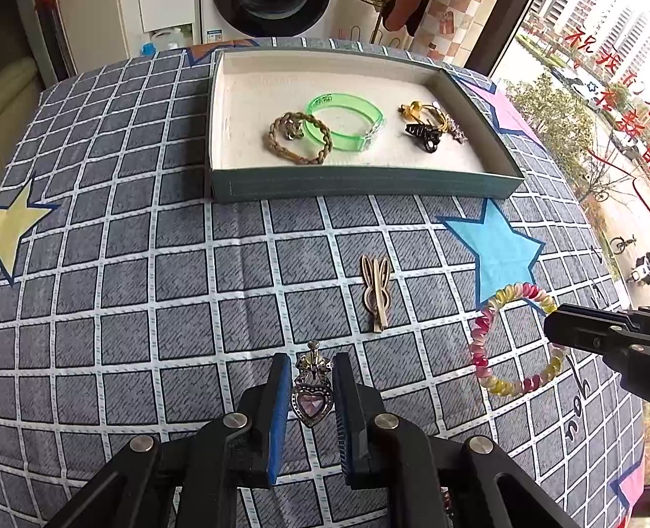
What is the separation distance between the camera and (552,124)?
1.581 meters

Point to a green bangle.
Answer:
[343, 123]

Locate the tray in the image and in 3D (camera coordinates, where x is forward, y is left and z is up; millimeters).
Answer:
[358,185], at (230, -26, 61)

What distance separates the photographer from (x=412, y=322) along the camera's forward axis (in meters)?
0.201

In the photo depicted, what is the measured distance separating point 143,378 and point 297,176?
6.57 inches

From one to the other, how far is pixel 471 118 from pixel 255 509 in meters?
0.424

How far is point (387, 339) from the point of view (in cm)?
19.3

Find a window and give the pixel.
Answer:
[616, 108]

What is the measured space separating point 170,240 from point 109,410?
0.406 ft

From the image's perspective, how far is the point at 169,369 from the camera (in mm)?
160

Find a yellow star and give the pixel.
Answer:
(8, 229)

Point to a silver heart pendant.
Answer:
[309,398]

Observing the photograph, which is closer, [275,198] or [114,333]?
[114,333]

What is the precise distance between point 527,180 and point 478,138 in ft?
0.262

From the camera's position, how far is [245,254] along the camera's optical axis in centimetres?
20.3

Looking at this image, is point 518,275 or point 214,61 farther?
point 214,61

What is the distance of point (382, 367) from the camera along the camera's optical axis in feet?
0.605

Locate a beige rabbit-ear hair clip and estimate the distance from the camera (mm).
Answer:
[376, 291], 204 mm

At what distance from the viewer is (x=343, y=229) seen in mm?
225

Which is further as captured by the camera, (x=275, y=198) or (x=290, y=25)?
(x=290, y=25)

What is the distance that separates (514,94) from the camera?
1.620 metres

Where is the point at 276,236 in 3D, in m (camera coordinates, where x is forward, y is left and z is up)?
(0.213, 0.034, 0.019)

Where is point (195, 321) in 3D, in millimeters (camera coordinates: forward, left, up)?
(176, 80, -35)
